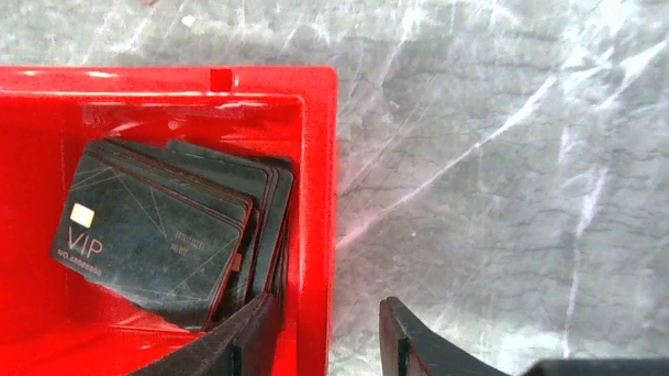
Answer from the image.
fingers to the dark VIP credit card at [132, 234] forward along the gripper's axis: 50 millimetres
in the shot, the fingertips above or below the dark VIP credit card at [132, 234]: below
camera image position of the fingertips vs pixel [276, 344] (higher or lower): higher
